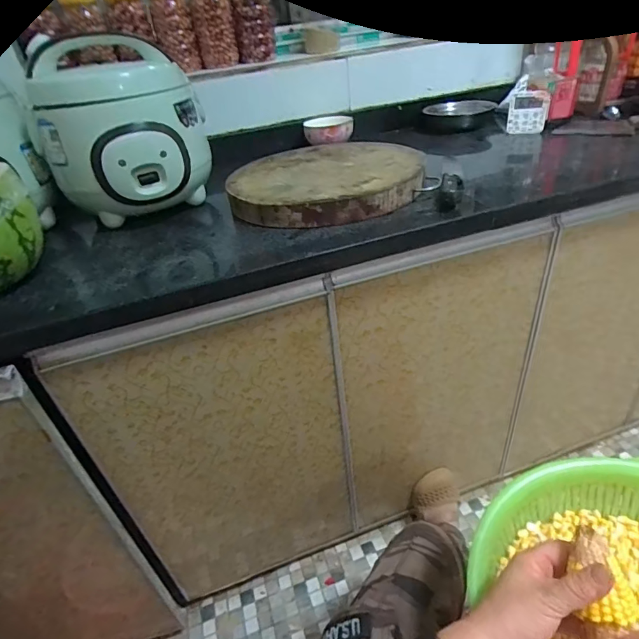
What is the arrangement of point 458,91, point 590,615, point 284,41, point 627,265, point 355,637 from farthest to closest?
point 458,91
point 284,41
point 627,265
point 355,637
point 590,615

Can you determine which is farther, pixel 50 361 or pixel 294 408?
pixel 294 408

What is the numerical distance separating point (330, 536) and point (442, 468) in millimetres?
313

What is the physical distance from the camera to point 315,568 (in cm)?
100.8

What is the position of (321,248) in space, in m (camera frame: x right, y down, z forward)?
(0.003, -0.092, 0.547)

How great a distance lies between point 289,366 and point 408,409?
0.977ft

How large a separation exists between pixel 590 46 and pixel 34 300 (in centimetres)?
116.8

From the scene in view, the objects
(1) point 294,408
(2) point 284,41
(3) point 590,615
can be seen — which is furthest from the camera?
(2) point 284,41

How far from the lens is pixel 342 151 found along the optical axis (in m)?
0.79

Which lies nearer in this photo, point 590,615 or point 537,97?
point 590,615

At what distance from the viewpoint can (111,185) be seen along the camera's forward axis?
63.4 centimetres

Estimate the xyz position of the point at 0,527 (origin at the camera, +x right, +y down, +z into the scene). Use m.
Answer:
(-0.509, 0.333, 0.675)

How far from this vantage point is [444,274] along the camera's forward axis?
0.68 m

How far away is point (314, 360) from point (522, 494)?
0.34 metres

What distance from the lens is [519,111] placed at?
866mm

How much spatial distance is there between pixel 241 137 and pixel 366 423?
628 mm

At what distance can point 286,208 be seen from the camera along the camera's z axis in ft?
1.95

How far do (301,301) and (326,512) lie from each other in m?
0.56

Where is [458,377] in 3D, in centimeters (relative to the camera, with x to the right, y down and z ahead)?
(27.4, 11.3, 83.2)

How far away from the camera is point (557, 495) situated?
19.37 inches

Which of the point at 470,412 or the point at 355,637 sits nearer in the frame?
the point at 355,637

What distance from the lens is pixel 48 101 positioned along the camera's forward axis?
1.941 ft

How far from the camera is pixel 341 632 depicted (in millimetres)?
503
